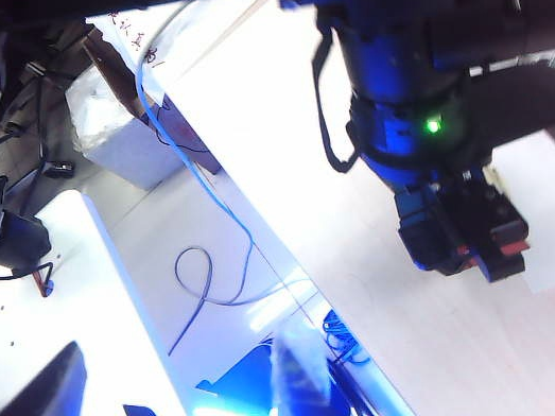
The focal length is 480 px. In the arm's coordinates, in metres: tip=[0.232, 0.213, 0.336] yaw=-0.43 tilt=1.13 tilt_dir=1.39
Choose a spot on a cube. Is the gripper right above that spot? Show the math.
Cube: pixel (515, 247)
Spot straight below the gripper: below the image
Gap right in the image ≈ 0.074 m
Gap up in the image ≈ 0.069 m
Image right, in the arm's axes = (cos(yaw), sin(yaw)) = (cos(-0.43), sin(-0.43)) = (0.909, -0.417)
Image up, in the arm's axes = (-sin(yaw), cos(yaw)) = (0.417, 0.909)
Move = gap right * image right + gap up * image up = 0.074 * (0.909, -0.417) + 0.069 * (0.417, 0.909) = (0.096, 0.032) m
Target = tip + move = (0.232, 0.213) + (0.096, 0.032) = (0.328, 0.245) m
Distance to move = sqrt(0.096^2 + 0.032^2) = 0.101 m
Lined up (within 0.02 m)? 0.101 >= 0.02, so no
